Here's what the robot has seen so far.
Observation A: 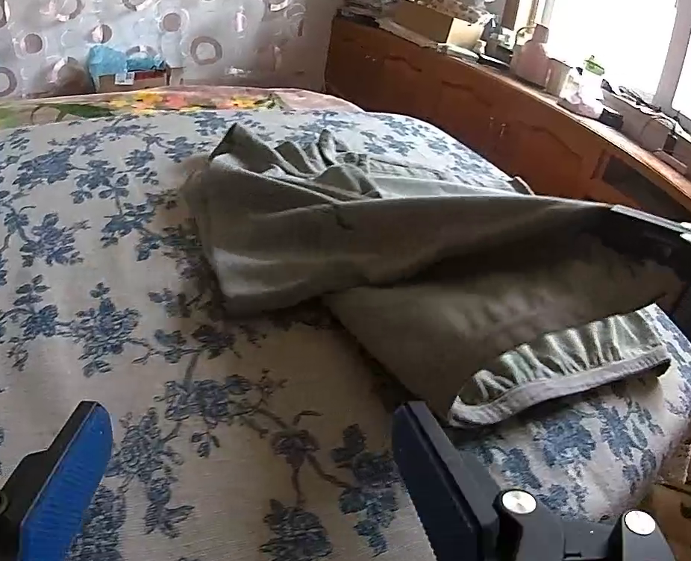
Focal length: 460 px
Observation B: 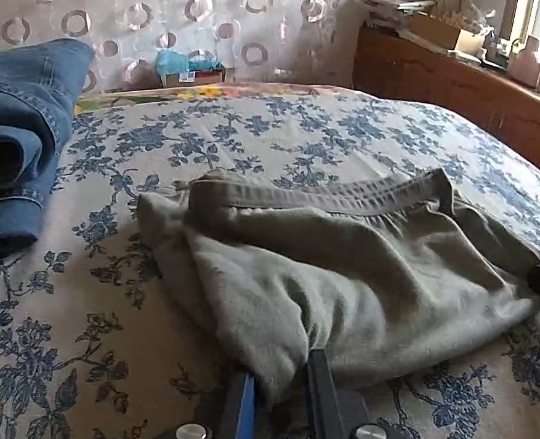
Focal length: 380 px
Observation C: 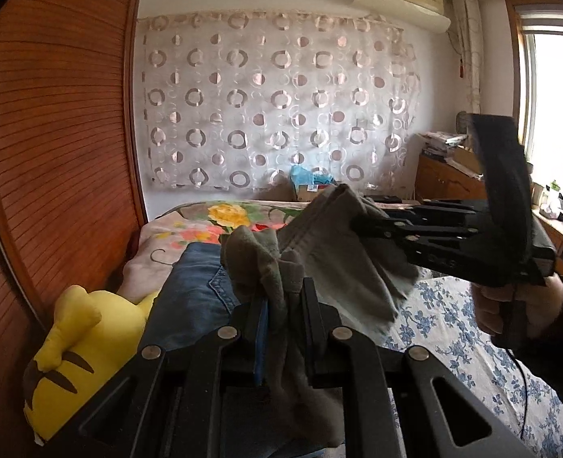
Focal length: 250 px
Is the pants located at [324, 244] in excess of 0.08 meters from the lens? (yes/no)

yes

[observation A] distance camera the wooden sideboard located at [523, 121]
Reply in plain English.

1.351 meters or so.

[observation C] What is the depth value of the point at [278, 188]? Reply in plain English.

Roughly 1.903 meters.

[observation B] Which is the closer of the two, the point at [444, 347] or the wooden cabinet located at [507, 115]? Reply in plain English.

The point at [444, 347], it seems.

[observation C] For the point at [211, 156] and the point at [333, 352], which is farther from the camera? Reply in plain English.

The more distant is the point at [211, 156].

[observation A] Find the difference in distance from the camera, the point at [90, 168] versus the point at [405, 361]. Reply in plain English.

It's 0.099 meters farther away.

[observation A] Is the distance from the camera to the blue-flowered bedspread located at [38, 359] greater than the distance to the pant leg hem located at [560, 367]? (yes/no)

no

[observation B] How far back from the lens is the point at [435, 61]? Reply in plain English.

1.532 meters from the camera.

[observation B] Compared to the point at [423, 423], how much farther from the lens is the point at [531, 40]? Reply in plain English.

Looks like 1.130 meters.

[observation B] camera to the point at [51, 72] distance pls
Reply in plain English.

Roughly 0.246 meters from the viewpoint.

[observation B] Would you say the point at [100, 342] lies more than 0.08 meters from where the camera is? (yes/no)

yes

